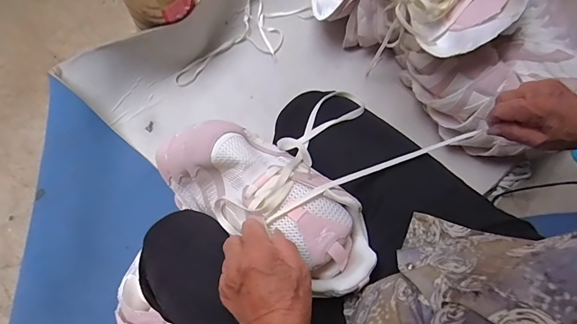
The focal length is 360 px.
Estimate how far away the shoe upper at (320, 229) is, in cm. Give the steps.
Endpoints: (170, 140), (372, 270)
Real size ≈ 26.9 cm
Size in pixels = √((372 − 170)² + (270 − 140)²) = 240 px
Distance from the camera = focal length × real size / size in pixels = 360 × 26.9 / 240 = 40.4 cm
